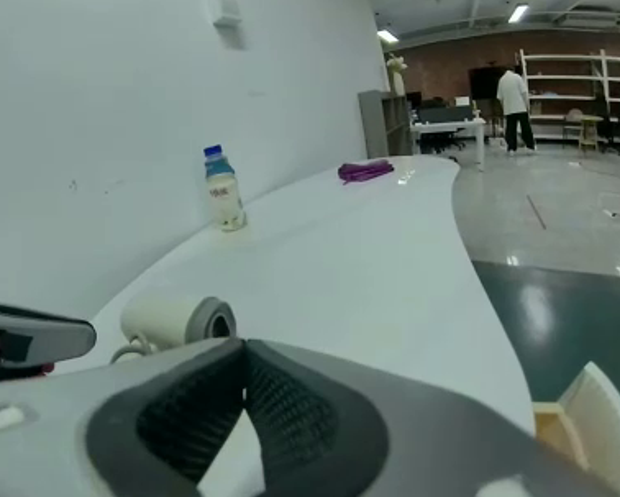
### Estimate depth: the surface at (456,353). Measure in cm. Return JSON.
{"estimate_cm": 22.9}

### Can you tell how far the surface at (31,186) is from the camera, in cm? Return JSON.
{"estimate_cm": 24.8}

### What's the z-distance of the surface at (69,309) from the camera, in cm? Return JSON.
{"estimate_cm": 33.8}

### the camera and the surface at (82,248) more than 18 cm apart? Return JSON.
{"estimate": true}

